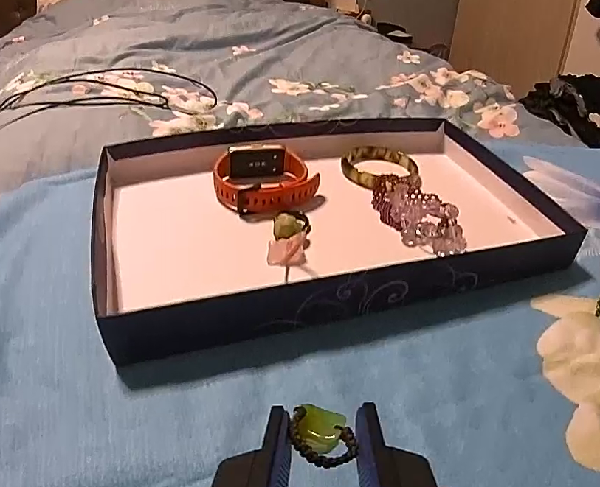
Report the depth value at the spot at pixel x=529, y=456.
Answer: roughly 0.164 meters
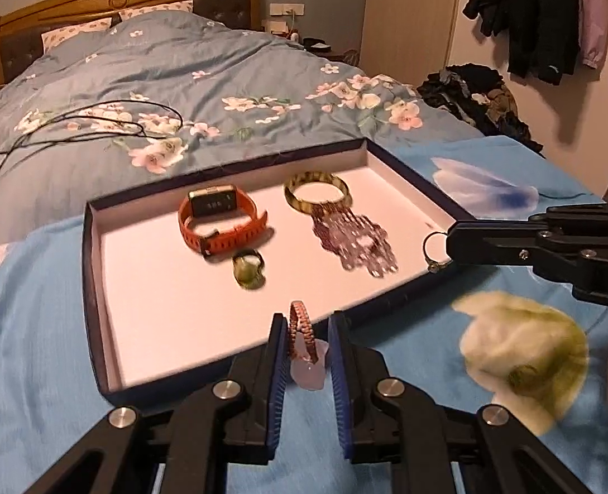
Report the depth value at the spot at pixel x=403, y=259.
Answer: roughly 0.271 meters
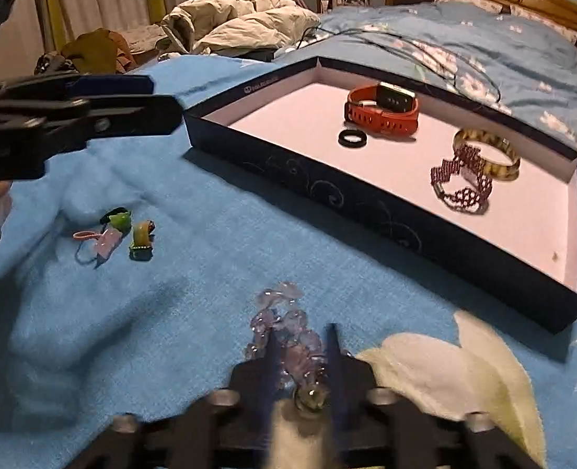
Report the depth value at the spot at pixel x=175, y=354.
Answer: roughly 0.133 meters
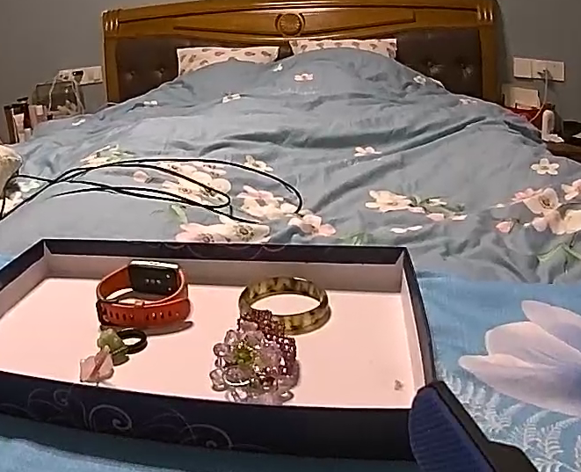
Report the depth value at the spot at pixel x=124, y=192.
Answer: roughly 0.751 meters
